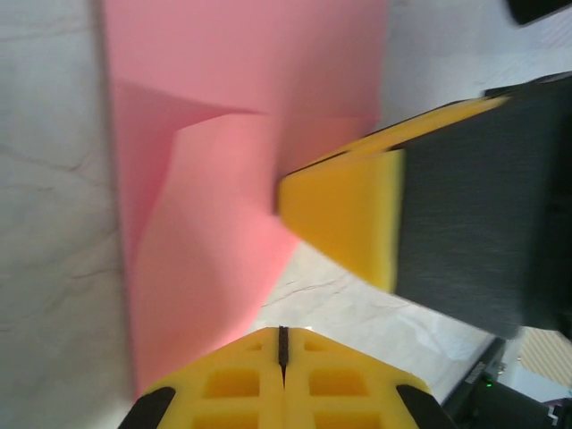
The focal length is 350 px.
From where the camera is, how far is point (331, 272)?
0.139 m

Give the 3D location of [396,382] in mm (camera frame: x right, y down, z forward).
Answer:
(21, 30, 63)

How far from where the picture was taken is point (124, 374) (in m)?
0.085

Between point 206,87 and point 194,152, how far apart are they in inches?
0.62

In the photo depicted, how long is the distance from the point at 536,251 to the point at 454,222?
0.020m

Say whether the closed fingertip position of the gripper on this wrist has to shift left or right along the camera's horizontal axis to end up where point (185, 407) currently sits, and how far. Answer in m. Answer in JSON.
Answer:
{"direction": "left", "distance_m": 0.016}

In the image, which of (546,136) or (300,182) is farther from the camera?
(300,182)

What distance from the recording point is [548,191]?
0.074m

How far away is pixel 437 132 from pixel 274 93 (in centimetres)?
4.6

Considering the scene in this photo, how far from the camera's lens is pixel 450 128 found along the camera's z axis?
74 mm

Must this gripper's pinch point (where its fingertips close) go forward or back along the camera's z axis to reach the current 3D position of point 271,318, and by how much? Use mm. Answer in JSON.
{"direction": "forward", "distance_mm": 27}

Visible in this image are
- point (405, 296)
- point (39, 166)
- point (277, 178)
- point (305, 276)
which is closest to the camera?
point (39, 166)

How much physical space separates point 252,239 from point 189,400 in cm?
5.3

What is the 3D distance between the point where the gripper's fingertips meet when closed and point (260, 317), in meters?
0.024

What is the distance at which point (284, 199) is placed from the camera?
10.4cm

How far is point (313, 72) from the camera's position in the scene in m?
0.107

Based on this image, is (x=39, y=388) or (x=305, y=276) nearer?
(x=39, y=388)

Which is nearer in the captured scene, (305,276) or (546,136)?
(546,136)

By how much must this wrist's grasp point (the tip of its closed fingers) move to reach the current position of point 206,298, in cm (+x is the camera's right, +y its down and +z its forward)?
(-2.1, -1.2, 0.5)

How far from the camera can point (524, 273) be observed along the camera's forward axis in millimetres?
79

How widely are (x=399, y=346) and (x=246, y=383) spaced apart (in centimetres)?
16.6

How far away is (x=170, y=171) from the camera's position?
82 mm

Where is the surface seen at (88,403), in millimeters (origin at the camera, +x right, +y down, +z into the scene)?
(-45, 44, 80)

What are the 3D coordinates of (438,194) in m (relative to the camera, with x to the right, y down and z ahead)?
(0.035, -0.005, 0.077)

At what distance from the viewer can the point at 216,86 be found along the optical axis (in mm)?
85

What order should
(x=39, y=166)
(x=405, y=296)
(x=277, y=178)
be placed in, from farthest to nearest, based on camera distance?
1. (x=277, y=178)
2. (x=405, y=296)
3. (x=39, y=166)

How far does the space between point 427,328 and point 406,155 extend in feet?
0.651
